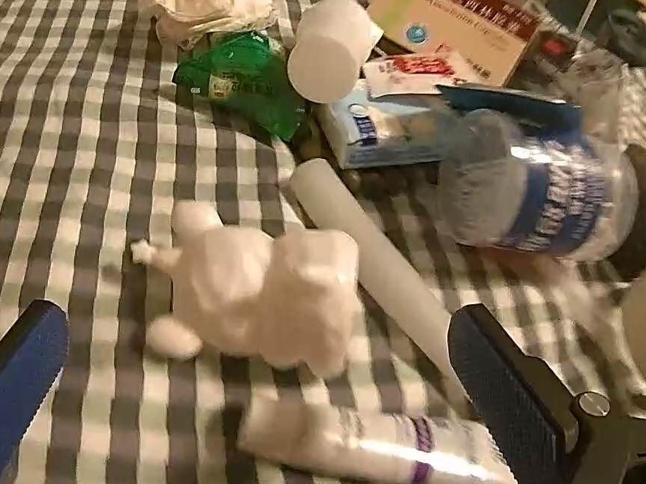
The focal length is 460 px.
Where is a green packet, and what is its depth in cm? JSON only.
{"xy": [239, 72], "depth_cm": 22.0}
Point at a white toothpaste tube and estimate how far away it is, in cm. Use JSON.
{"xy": [393, 450], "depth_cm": 12.3}
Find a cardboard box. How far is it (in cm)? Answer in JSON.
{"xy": [426, 7], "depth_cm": 27.2}
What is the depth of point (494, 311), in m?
0.176
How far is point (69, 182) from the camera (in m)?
0.186
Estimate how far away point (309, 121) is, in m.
0.226
